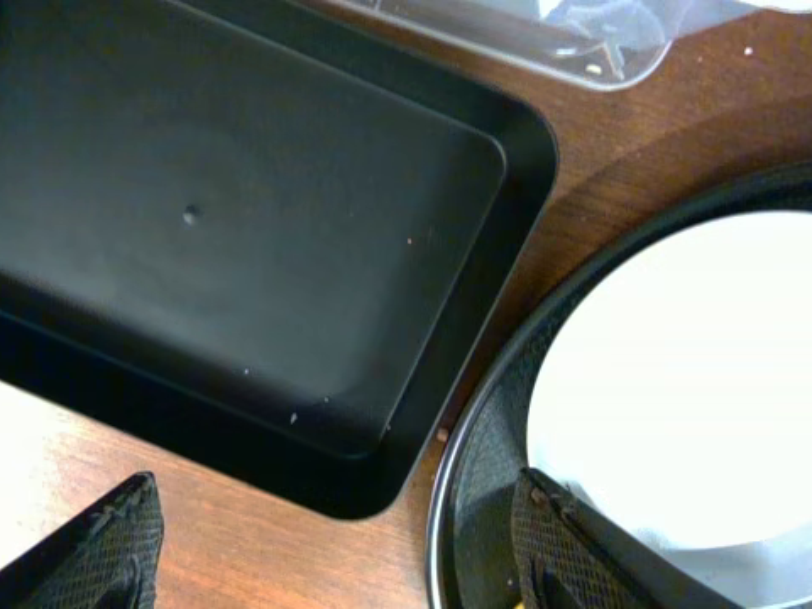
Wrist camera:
**Do you know how far the fingertips are from the black tray seen at (198, 234) (m)? Digits only.**
0.187

